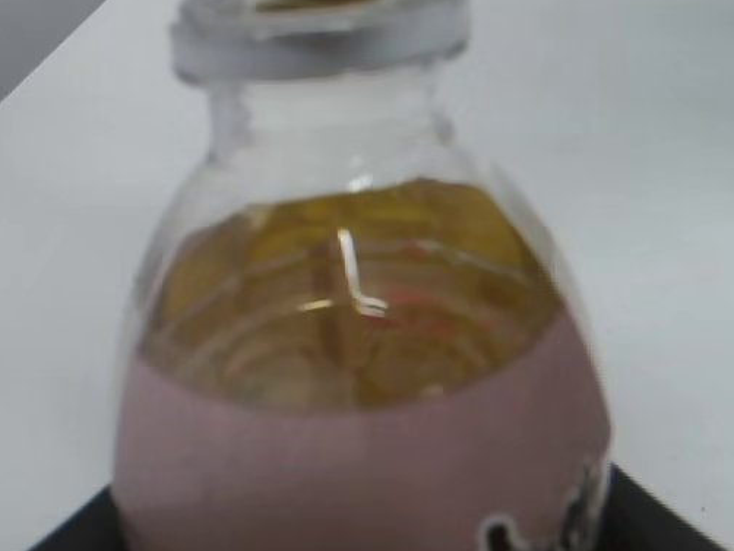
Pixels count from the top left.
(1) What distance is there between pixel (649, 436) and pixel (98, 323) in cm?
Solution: 22.9 cm
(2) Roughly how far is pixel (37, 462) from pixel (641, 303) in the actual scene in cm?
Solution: 23.6 cm
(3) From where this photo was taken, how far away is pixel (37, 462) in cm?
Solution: 28.0 cm
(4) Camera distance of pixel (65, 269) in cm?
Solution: 35.0 cm
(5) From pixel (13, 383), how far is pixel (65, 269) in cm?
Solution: 6.4 cm
